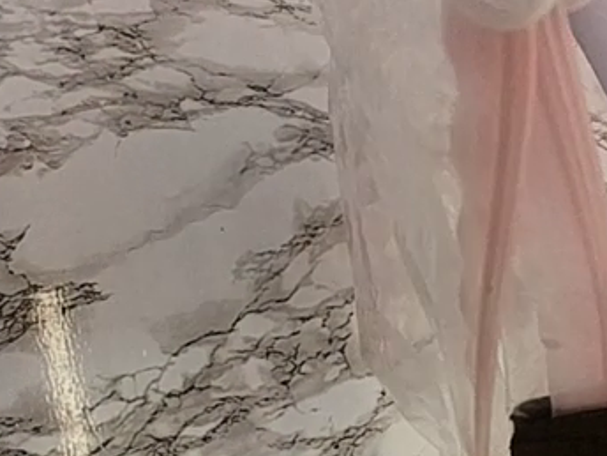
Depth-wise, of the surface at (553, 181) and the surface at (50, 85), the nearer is the surface at (553, 181).
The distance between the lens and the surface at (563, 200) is 93 mm.
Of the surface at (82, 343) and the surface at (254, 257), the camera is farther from the surface at (254, 257).
